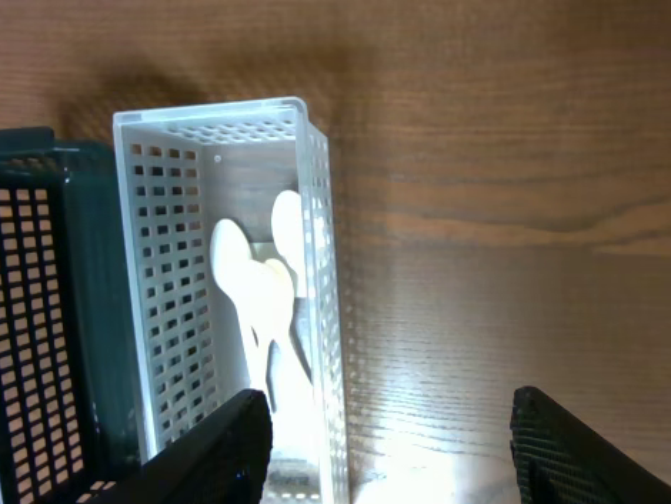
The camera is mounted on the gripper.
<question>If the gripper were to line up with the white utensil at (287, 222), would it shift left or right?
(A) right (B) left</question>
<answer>B</answer>
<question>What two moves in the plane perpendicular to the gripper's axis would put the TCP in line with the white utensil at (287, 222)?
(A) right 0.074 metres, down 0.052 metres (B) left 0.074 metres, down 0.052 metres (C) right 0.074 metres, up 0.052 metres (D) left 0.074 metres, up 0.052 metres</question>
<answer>B</answer>
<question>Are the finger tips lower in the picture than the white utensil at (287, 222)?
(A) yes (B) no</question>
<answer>A</answer>
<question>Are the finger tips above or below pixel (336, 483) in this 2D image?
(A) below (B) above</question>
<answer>B</answer>
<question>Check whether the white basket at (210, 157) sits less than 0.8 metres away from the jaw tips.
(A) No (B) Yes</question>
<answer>B</answer>
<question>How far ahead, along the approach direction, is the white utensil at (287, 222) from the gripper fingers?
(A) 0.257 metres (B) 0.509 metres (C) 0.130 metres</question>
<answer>A</answer>
